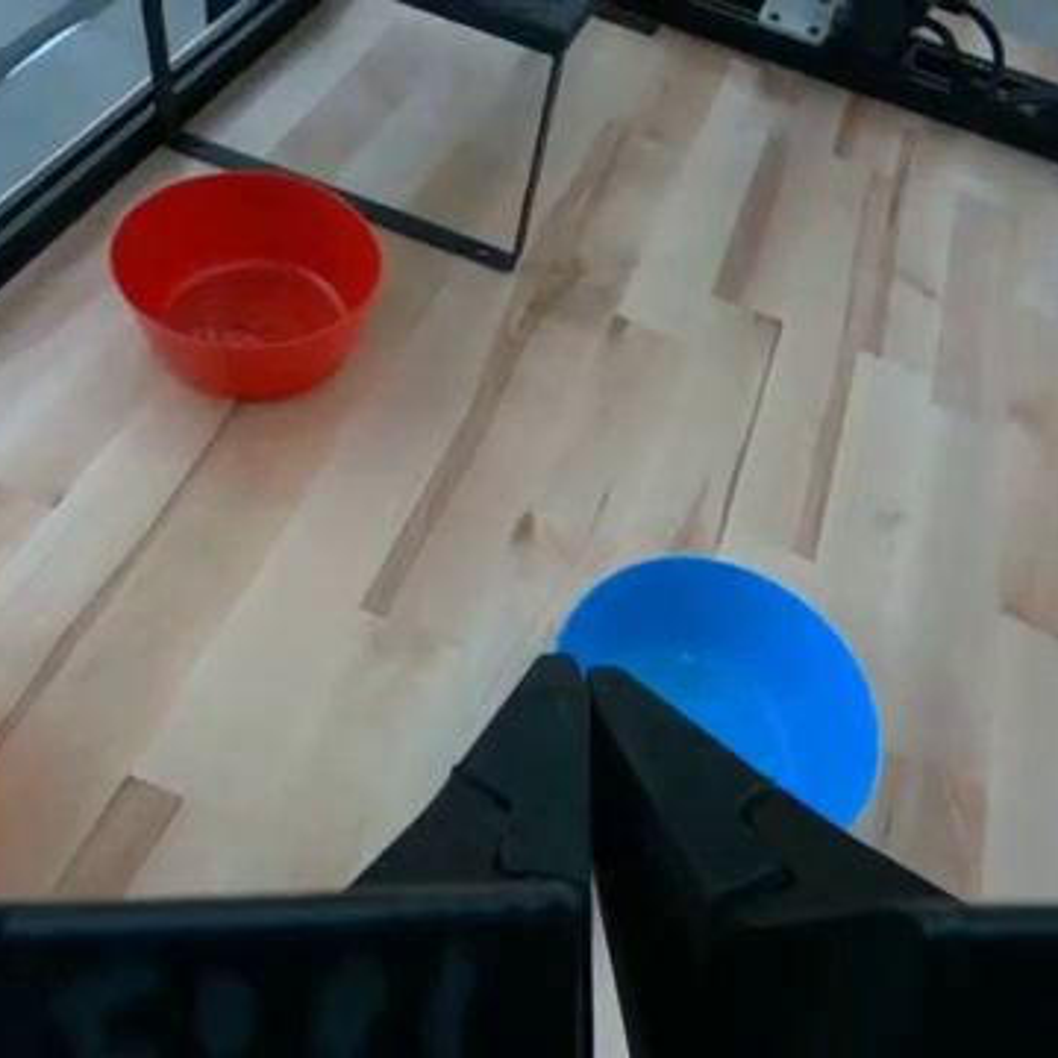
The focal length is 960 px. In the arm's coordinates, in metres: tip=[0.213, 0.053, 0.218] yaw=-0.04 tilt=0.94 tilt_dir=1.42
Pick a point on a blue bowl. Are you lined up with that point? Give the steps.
Blue bowl: pixel (686, 618)
Going straight down, the gripper lands at: (438, 999)
Gap right in the picture ≈ 0.091 m
Gap up in the picture ≈ 0.137 m
Picture right, in the arm's axes = (cos(yaw), sin(yaw)) = (cos(-0.04), sin(-0.04)) = (0.999, -0.040)
Picture up, in the arm's axes = (-sin(yaw), cos(yaw)) = (0.040, 0.999)
Move = gap right × picture right + gap up × picture up = 0.091 × (0.999, -0.040) + 0.137 × (0.040, 0.999) = (0.096, 0.133) m
Goal = tip + move = (0.213, 0.053) + (0.096, 0.133) = (0.309, 0.186) m
Distance to move = √(0.096² + 0.133²) = 0.164 m
Lined up (within 0.02 m)? 0.164 ≥ 0.02, so no
